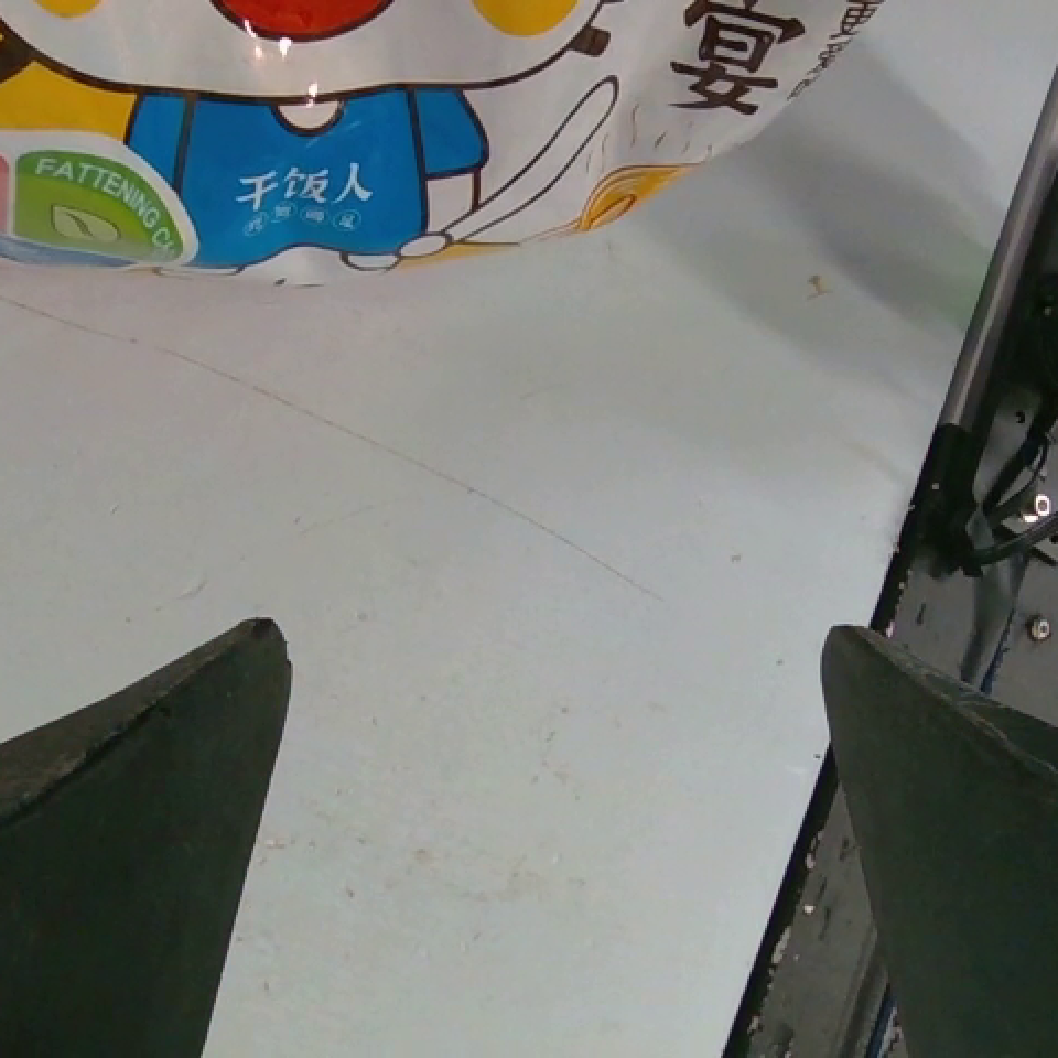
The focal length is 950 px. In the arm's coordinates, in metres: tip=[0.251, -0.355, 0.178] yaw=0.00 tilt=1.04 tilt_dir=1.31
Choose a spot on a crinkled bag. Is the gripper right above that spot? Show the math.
Crinkled bag: pixel (309, 142)
Spot straight below the gripper: (338, 637)
Offset right in the picture ≈ -0.033 m
Offset up in the picture ≈ 0.092 m
Picture right, in the arm's axes = (cos(yaw), sin(yaw)) = (cos(0.00), sin(0.00)) = (1.000, 0.000)
Picture up, in the arm's axes = (-sin(yaw), cos(yaw)) = (0.000, 1.000)
Move = offset right × picture right + offset up × picture up = -0.033 × (1.000, 0.000) + 0.092 × (0.000, 1.000) = (-0.033, 0.092) m
New position = tip + move = (0.251, -0.355) + (-0.033, 0.092) = (0.218, -0.263) m
Length of the move = √((-0.033)² + 0.092²) = 0.098 m
Lined up (within 0.02 m)? 0.098 ≥ 0.02, so no
